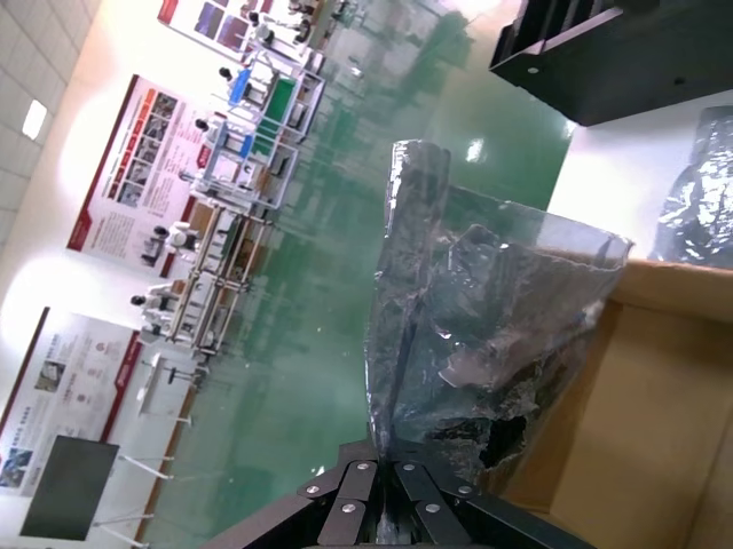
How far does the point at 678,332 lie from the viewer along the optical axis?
401 millimetres

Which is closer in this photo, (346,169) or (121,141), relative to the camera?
(346,169)

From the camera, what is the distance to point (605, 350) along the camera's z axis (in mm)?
455

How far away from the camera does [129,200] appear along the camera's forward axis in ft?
21.765

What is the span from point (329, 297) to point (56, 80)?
17.616 feet

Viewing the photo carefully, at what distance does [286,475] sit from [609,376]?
3.186 meters

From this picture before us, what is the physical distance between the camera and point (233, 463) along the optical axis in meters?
4.468

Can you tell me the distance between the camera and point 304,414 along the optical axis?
330.9 centimetres

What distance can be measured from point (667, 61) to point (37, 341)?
24.345 ft

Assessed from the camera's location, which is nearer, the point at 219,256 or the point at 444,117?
the point at 444,117

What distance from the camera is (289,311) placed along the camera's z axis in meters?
4.504

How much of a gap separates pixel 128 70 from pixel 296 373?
5.524 m

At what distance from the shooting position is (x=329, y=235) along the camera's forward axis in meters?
4.152

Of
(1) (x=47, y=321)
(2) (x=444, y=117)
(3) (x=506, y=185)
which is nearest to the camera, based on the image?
(3) (x=506, y=185)

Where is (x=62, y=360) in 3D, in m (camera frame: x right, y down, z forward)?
(-4.158, 1.222, 6.142)

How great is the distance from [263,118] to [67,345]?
4.202 m

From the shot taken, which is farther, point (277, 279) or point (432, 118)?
point (277, 279)

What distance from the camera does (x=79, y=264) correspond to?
6448 mm

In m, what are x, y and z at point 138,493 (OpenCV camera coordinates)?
(-3.199, 3.140, 6.309)

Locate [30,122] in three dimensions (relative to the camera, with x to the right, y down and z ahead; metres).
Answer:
(-4.347, -1.954, 5.797)

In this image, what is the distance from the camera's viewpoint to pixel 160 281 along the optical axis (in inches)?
268.49

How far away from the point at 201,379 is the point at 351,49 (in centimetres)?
511.5

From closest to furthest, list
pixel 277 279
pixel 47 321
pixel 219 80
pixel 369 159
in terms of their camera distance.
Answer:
pixel 369 159
pixel 277 279
pixel 47 321
pixel 219 80
